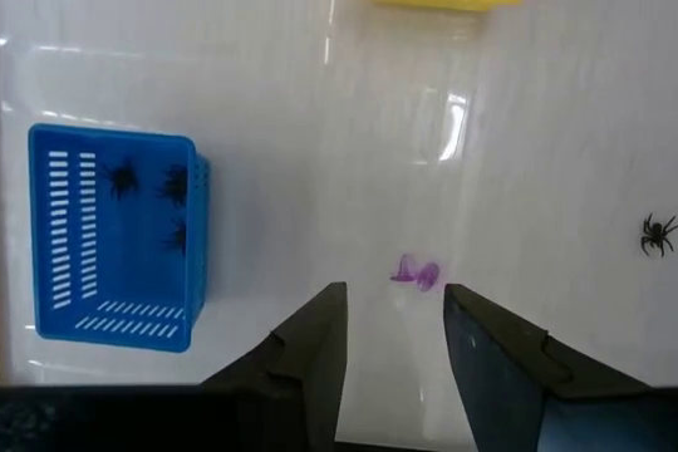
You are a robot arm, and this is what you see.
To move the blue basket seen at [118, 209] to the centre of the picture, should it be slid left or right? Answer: right
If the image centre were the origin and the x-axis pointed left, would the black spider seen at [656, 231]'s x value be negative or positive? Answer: negative
